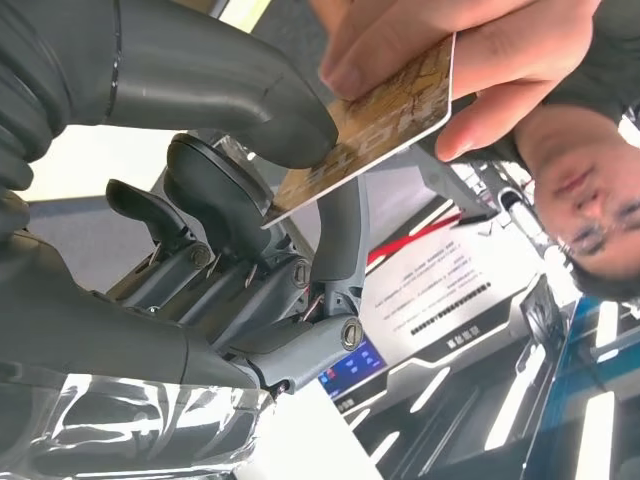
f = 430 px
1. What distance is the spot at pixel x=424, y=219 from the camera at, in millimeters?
3339
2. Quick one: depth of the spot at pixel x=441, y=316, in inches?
126.4
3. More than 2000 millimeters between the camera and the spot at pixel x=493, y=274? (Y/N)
Y
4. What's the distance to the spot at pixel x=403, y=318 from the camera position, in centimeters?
329.2
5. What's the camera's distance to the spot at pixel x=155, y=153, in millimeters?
582
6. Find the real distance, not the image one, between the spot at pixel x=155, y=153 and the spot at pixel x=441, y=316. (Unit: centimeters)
294.4
